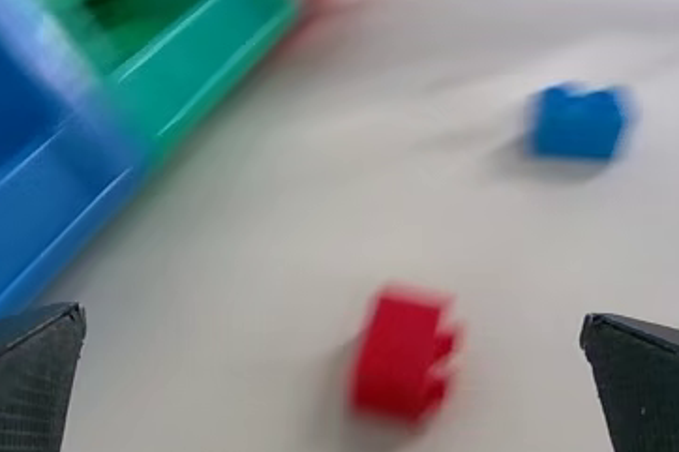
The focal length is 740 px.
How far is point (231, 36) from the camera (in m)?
0.273
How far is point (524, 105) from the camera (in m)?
0.304
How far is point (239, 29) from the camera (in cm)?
27.7
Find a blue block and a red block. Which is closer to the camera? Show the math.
Blue block: at (576, 124), depth ≈ 26.0 cm
Red block: at (402, 379), depth ≈ 18.3 cm
Compare the depths: 18.3 < 26.0
Answer: red block
